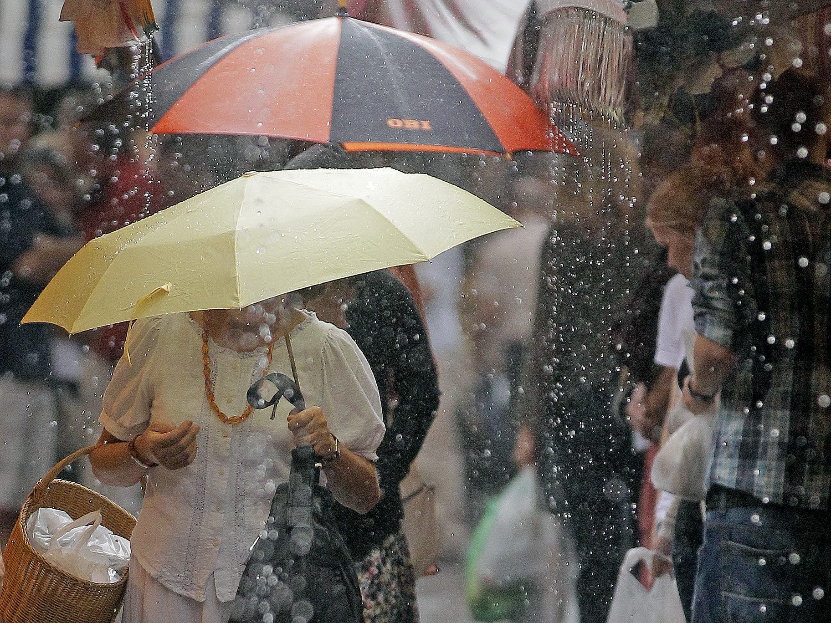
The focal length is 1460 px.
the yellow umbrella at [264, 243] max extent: 95 cm
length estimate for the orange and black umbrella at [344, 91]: 105 cm
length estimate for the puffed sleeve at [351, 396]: 29 cm
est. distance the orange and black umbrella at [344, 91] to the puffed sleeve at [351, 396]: 69 cm
